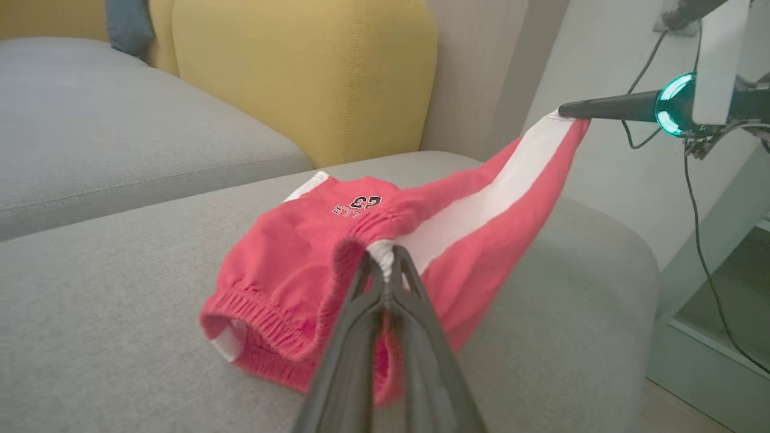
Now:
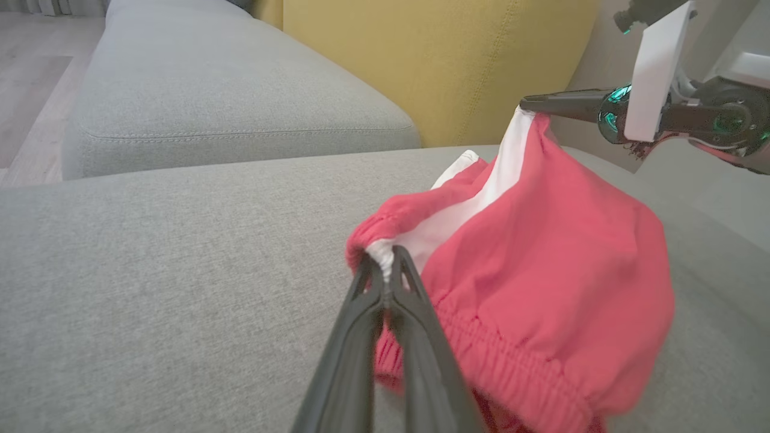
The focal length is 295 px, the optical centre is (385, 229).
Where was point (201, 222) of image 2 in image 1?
[55, 271]
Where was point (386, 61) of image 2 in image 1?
[271, 97]
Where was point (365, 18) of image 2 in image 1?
[247, 60]
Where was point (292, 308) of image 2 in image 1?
[120, 319]
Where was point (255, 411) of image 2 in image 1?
[78, 387]
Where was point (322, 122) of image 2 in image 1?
[202, 164]
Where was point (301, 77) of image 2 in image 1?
[181, 125]
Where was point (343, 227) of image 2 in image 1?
[181, 253]
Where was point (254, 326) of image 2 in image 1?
[87, 336]
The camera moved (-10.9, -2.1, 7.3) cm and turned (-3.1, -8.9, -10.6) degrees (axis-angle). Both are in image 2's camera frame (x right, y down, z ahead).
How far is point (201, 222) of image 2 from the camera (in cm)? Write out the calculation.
In image 1: (55, 271)
Lens distortion: too large to triangulate
Estimated depth ≈ 18.9 cm
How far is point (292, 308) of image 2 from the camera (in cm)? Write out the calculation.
In image 1: (120, 319)
Lens distortion: too large to triangulate
Estimated depth ≈ 15.0 cm
